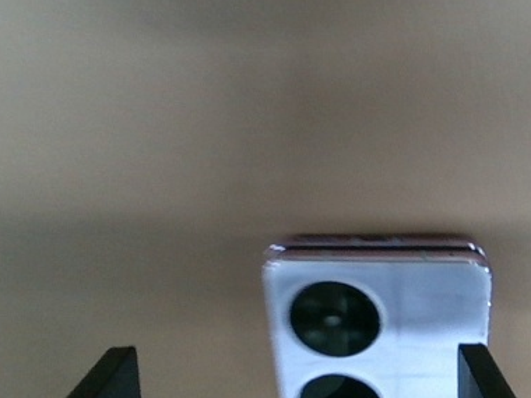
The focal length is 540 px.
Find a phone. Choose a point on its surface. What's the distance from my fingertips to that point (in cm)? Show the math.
Where the fingertips would meet: pixel (298, 354), depth: about 16.4 cm
Phone: pixel (373, 312), depth: about 18.3 cm
Ahead = object depth - fingertip depth = 18.3 - 16.4 = 1.9 cm
Right of the fingertips: about 2.4 cm
Down from the fingertips: about -0.7 cm
Distance = sqrt(ahead^2 + right^2 + down^2) = sqrt(1.9^2 + 2.4^2 + (-0.7)^2) = 3.1 cm
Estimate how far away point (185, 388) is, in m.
0.225
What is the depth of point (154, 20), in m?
0.164
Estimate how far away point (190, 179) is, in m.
0.185
